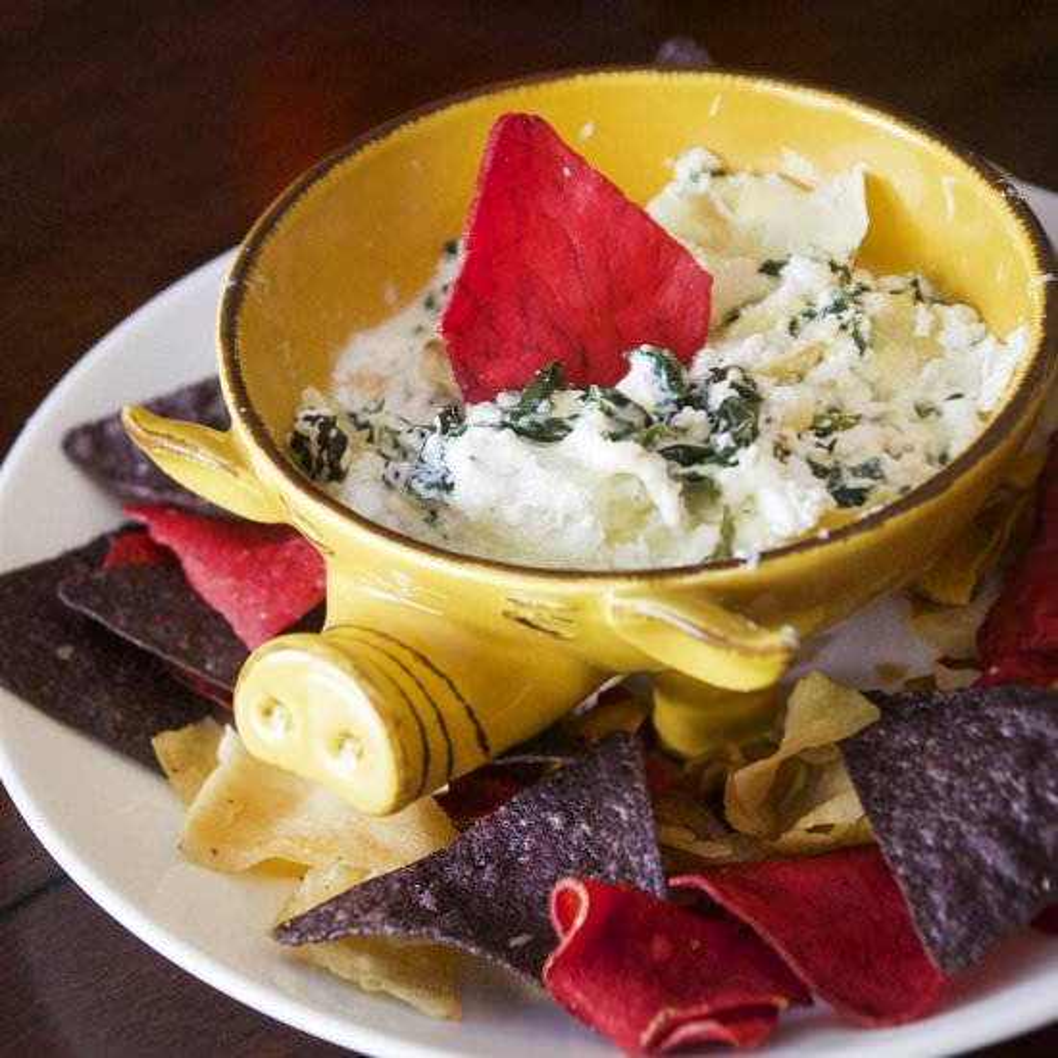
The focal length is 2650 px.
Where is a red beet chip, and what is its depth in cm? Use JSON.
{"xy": [560, 272], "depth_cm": 43.3}
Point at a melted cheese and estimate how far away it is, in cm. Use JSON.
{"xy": [768, 327], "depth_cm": 43.4}
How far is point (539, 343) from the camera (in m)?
0.430
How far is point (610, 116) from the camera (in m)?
0.485
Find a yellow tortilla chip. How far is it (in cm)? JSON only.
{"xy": [299, 822], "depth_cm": 40.8}
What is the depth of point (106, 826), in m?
0.407
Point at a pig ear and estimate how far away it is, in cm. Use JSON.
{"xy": [703, 641], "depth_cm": 36.3}
